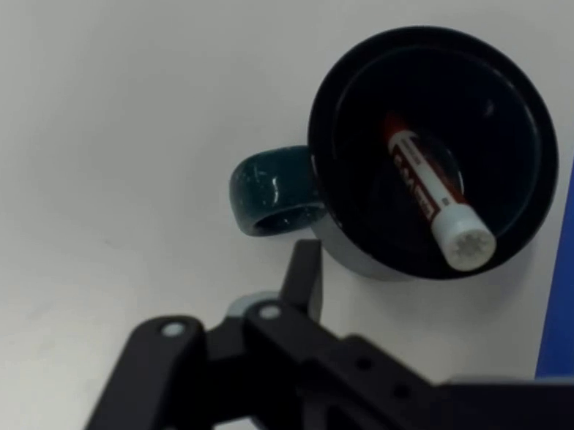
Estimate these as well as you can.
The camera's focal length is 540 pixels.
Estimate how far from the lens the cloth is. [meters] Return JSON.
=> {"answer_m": null}
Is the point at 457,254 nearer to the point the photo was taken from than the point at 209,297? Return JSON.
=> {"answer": true}
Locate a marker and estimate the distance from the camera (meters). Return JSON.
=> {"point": [432, 186], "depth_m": 0.208}
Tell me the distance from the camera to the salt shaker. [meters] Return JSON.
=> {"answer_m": null}
